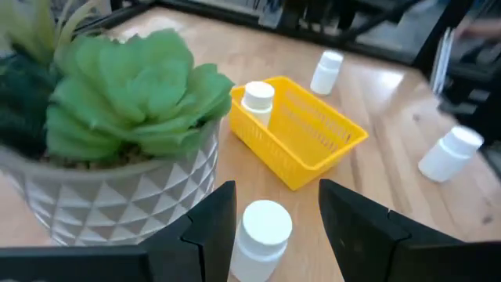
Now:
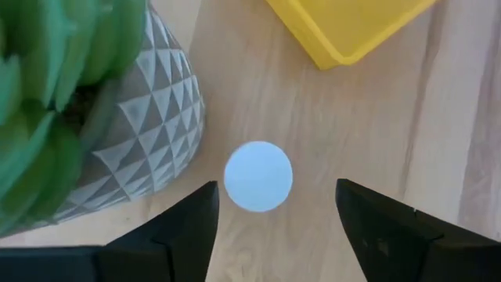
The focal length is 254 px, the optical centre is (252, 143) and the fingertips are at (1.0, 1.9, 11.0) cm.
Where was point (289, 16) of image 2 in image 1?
[269, 156]
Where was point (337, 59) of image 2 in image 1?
[306, 167]
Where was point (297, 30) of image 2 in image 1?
[275, 163]
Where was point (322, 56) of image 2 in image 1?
[294, 174]
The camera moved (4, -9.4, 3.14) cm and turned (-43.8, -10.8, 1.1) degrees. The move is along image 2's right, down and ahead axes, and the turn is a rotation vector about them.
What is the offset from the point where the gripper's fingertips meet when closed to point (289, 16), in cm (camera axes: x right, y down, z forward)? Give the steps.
In image 1: (269, 156)
Lens distortion: small
Without the rotation = (269, 156) rotated by (43.8, 10.8, -1.1) degrees = (333, -83)
Disparity in y = -83 − 16 = -99 px
Pixels from centre = -83 − 143 = -226 px
Depth = (focal length × move down − pixels from centre × move ahead) ÷ disparity = (254 × (-9.4) − (-226) × 3.14) ÷ (-99) = (-2387.6 − (-709.64)) ÷ (-99) = -1677.96 ÷ (-99) = 16.9 cm
Right of the camera = (x − centre x) × depth ÷ focal length = (289 − 252) × 16.9 ÷ 254 = 2.5 cm
Down from the camera = (y − centre y) × depth ÷ focal length = (16 − 143) × 16.9 ÷ 254 = -8.4 cm
From the fingertips = (right, down, depth) − fingertips = (2.5, -8.4, 16.9) − (1.0, 1.9, 11.0) = (1.5, -10.3, 5.9) cm
Would the fingertips close on that exact spot? no
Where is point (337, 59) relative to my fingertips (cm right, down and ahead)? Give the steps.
In image 1: (306, 167)
Lens distortion: small
Without the rotation = (306, 167) rotated by (43.8, 10.8, -1.1) degrees = (384, -69)
Disparity in y = -69 − 59 = -128 px
Pixels from centre = -69 − 143 = -212 px
Depth = (focal length × move down − pixels from centre × move ahead) ÷ disparity = (254 × (-9.4) − (-212) × 3.14) ÷ (-128) = (-2387.6 − (-665.68)) ÷ (-128) = -1721.92 ÷ (-128) = 13.5 cm
Right of the camera = (x − centre x) × depth ÷ focal length = (337 − 252) × 13.5 ÷ 254 = 4.5 cm
Down from the camera = (y − centre y) × depth ÷ focal length = (59 − 143) × 13.5 ÷ 254 = -4.5 cm
From the fingertips = (right, down, depth) − fingertips = (4.5, -4.5, 13.5) − (1.0, 1.9, 11.0) = (3.5, -6.4, 2.5) cm
Would the fingertips close on that exact spot? no
